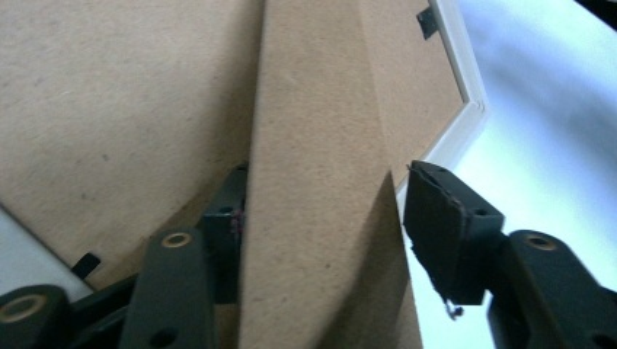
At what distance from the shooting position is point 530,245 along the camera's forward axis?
2.62 inches

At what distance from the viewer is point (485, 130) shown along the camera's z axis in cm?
23.3

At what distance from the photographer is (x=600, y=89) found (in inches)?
11.99

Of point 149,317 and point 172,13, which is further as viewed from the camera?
point 172,13

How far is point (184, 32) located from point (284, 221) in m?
0.10

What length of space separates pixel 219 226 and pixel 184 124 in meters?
0.07

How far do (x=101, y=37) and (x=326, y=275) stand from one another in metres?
0.12

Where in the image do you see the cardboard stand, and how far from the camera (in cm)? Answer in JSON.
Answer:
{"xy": [320, 218], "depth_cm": 7.9}

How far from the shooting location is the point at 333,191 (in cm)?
8.3

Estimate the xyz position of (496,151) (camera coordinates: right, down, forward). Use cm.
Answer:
(13.6, -1.7, 22.7)

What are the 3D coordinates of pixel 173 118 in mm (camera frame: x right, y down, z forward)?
(-53, -22, 125)

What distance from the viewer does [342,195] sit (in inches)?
3.29

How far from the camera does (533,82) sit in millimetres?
278

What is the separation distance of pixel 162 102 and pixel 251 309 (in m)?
0.09

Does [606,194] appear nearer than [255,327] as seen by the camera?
No

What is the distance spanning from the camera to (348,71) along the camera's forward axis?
0.10 m

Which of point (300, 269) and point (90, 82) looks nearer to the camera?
point (300, 269)

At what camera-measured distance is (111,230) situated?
10.9cm
